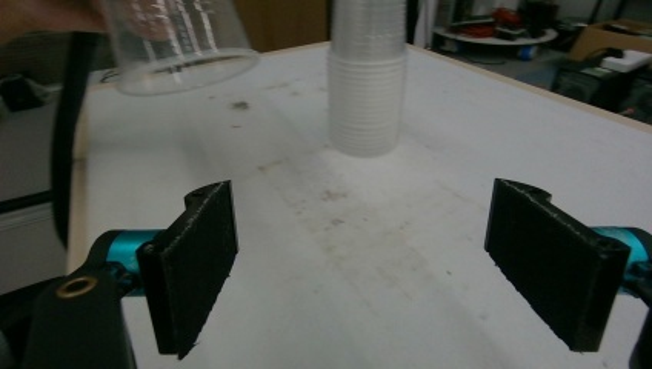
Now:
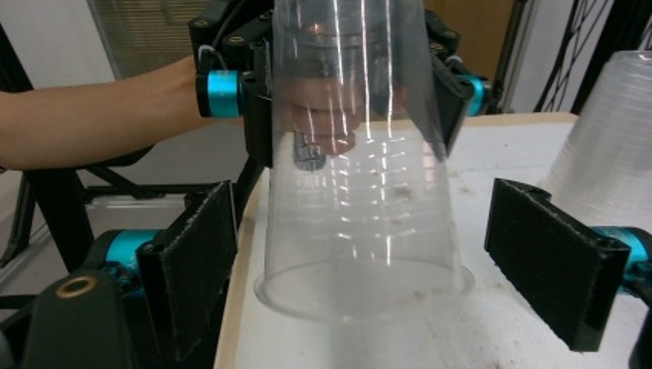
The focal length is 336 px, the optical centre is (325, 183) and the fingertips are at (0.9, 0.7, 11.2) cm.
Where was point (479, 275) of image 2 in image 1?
[310, 144]
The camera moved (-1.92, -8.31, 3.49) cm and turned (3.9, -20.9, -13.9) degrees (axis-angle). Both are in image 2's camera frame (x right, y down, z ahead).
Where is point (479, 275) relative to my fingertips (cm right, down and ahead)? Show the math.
In image 1: (310, 144)
Lens distortion: small
Without the rotation = (310, 144) rotated by (-3.9, 20.9, 13.9) degrees = (443, 178)
Parallax in y = 178 − 275 = -97 px
Pixels from centre = 178 − 183 = -5 px
Depth = (focal length × move down − pixels from centre × move ahead) / parallax = (336 × (-8.31) − (-5) × 3.49) / (-97) = (-2792.16 − (-17.45)) / (-97) = -2774.71 / (-97) = 28.6 cm
Right of the camera = (x − centre x) × depth / focal length = (479 − 325) × 28.6 / 336 = 13.1 cm
Down from the camera = (y − centre y) × depth / focal length = (275 − 183) × 28.6 / 336 = 7.8 cm
Offset = (right, down, depth) − fingertips = (13.1, 7.8, 28.6) − (0.9, 0.7, 11.2) = (12.2, 7.1, 17.4) cm
Between the fingers? no
